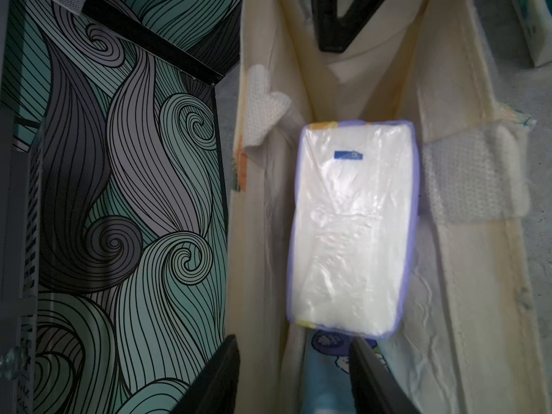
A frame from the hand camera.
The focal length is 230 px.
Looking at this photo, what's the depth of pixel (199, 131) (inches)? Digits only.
24.9
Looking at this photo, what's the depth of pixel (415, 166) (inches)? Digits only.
4.3
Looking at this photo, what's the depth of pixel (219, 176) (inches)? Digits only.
24.5
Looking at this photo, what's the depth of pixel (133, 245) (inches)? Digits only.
18.1
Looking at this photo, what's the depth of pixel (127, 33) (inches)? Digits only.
21.2
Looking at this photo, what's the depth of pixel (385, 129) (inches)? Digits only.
4.5
